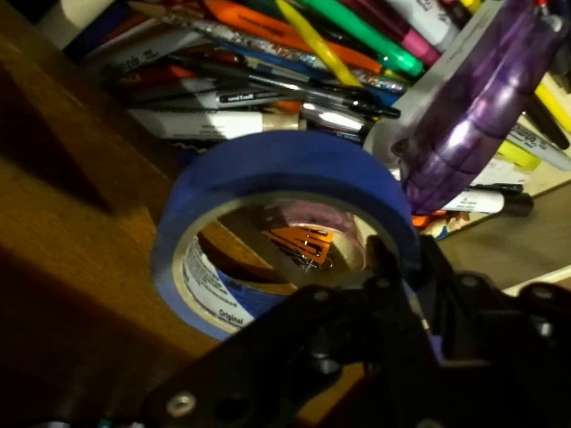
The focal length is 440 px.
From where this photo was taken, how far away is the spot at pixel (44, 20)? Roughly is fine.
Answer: Approximately 7 inches
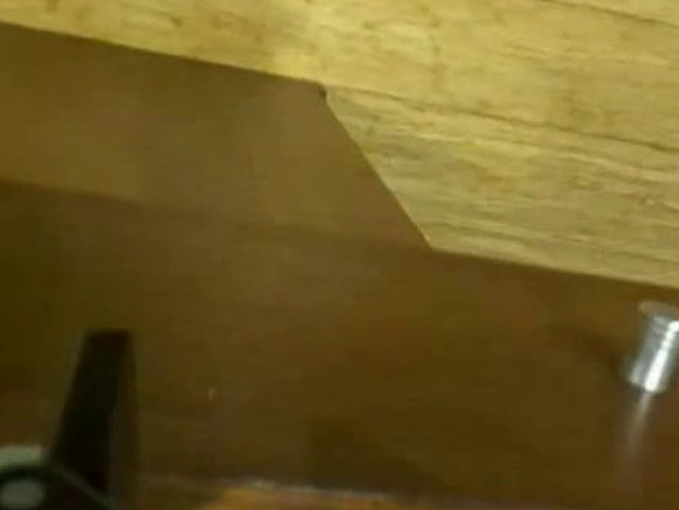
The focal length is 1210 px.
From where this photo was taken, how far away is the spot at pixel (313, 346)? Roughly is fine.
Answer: Approximately 10 inches
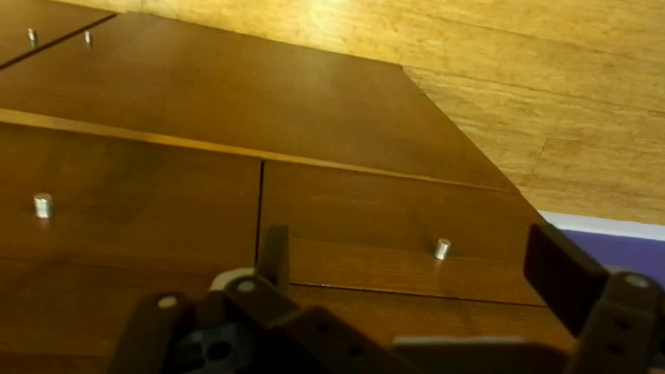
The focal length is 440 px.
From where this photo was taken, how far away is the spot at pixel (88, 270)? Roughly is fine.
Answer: Approximately 12 inches
